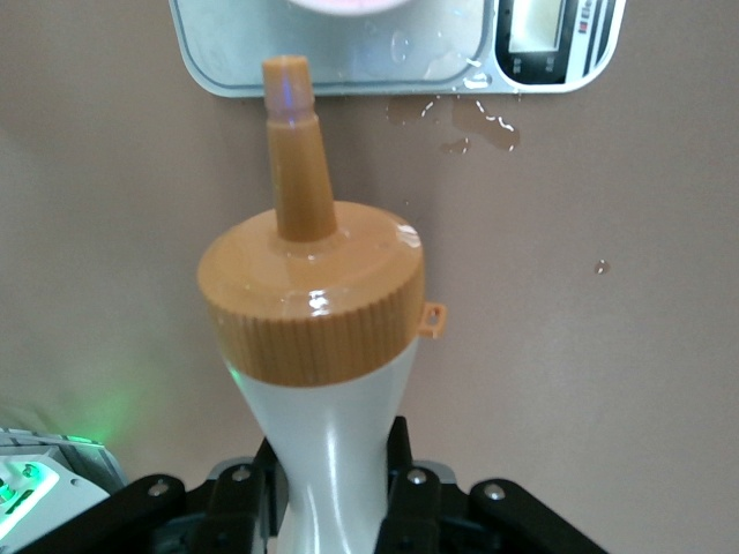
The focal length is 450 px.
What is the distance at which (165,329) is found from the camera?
1.208 feet

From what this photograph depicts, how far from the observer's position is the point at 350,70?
20.7 centimetres

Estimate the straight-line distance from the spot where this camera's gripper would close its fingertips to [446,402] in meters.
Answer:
0.20

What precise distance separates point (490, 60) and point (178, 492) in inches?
8.22

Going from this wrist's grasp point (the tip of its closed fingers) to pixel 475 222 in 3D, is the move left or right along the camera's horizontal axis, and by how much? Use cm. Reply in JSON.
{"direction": "right", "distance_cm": 7.3}

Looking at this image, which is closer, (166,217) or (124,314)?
(166,217)

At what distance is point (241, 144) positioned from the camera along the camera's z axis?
27.3 centimetres

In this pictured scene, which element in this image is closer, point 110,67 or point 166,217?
point 110,67

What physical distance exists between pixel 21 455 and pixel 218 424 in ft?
0.96

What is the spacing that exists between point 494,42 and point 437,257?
12.8 centimetres

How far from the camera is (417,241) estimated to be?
0.28 metres

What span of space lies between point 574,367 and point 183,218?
29.2 centimetres

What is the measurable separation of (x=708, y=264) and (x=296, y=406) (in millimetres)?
266

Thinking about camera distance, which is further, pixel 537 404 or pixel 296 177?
pixel 537 404

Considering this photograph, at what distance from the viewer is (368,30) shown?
0.642 feet

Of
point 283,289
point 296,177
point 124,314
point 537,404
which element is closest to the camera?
point 283,289

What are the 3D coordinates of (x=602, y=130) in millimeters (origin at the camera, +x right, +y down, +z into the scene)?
(120, -77, 231)

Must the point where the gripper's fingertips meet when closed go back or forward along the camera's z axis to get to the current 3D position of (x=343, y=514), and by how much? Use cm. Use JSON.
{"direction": "back", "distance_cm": 4.0}

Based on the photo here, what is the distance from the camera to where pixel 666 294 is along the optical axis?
0.889ft

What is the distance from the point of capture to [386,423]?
0.12 m

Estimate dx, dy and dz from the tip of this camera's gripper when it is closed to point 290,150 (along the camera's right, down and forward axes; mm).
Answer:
(-35, -131, 84)

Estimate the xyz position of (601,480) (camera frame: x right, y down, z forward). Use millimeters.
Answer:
(188, 166, 364)

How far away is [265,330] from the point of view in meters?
0.09

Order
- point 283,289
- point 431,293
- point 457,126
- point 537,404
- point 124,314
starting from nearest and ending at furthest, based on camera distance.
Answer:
1. point 283,289
2. point 457,126
3. point 431,293
4. point 537,404
5. point 124,314

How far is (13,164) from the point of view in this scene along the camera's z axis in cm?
31.1

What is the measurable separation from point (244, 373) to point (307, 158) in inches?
7.06

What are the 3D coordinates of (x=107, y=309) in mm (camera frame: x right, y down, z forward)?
(-221, 26, 370)
